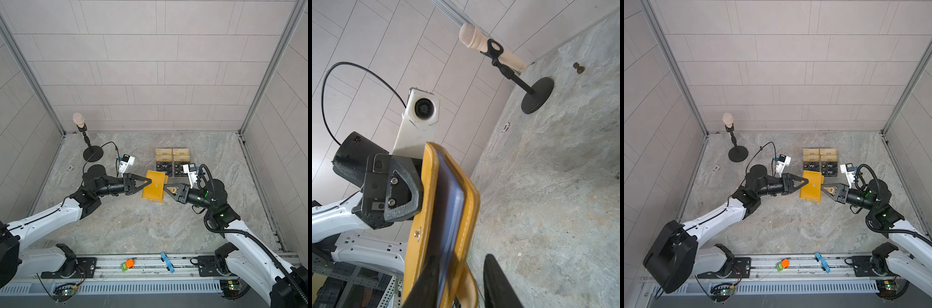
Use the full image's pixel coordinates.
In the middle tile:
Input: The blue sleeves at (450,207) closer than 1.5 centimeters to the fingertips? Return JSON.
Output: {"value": false}
